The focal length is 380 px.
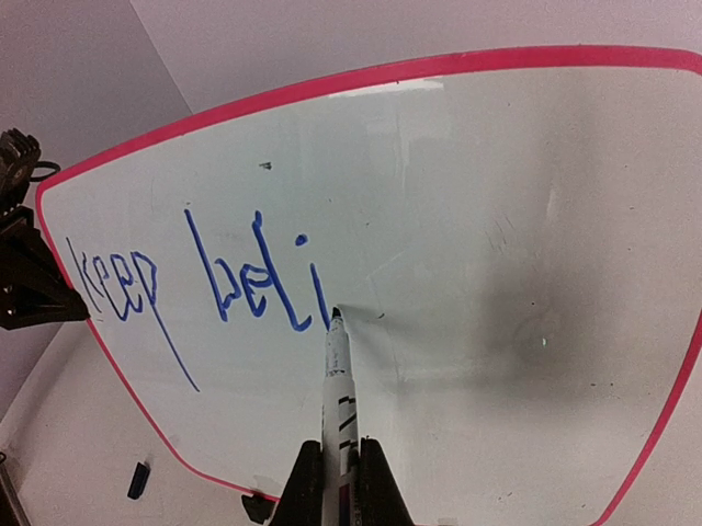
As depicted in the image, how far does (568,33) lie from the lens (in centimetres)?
32.7

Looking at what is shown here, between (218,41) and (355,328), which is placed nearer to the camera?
(355,328)

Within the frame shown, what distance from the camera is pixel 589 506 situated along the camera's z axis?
179mm

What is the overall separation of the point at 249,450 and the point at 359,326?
147mm

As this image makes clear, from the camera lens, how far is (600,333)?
0.439ft

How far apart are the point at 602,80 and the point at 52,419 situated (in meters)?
0.677

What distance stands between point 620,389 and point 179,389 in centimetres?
26.2

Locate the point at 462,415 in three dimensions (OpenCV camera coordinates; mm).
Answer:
(60, 76, 172)

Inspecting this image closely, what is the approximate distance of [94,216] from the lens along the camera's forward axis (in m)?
0.188

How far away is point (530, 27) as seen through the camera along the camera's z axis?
1.130 feet

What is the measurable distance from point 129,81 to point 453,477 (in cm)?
79.5

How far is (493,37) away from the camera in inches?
14.78

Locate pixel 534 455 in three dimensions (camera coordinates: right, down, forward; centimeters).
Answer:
(10.5, 10.5, 17.1)

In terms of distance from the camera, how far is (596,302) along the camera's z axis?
12.9 centimetres

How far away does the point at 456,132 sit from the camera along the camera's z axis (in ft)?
0.390

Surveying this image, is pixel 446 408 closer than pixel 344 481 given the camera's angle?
No

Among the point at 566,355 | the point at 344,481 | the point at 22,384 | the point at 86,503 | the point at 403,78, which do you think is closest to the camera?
the point at 344,481

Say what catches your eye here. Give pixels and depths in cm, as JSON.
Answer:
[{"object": "marker", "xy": [338, 378], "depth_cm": 11.4}]
